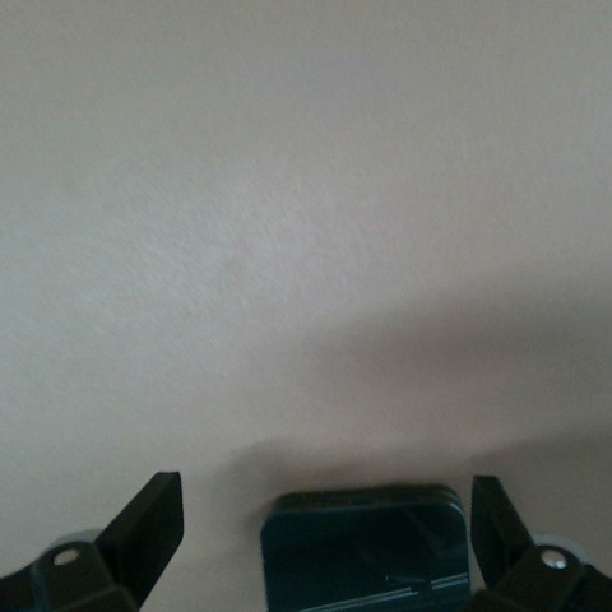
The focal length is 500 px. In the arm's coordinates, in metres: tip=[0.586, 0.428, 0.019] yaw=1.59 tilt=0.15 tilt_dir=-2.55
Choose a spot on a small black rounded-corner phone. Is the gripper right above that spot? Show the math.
Small black rounded-corner phone: at (384, 548)
Going straight down, the gripper lands at: (339, 466)
Gap right in the image: about 0.018 m
Gap up in the image: about -0.025 m
Image right, in the arm's axes = (cos(yaw), sin(yaw)) = (cos(1.59), sin(1.59)) = (-0.019, 1.000)
Image up, in the arm's axes = (-sin(yaw), cos(yaw)) = (-1.000, -0.019)
Move = gap right * image right + gap up * image up = 0.018 * (-0.019, 1.000) + (-0.025) * (-1.000, -0.019) = (0.025, 0.018) m
Goal = tip + move = (0.586, 0.428) + (0.025, 0.018) = (0.611, 0.446) m
Distance to move = sqrt(0.025^2 + 0.018^2) = 0.031 m
Lined up (within 0.02 m)? 0.031 >= 0.02, so no
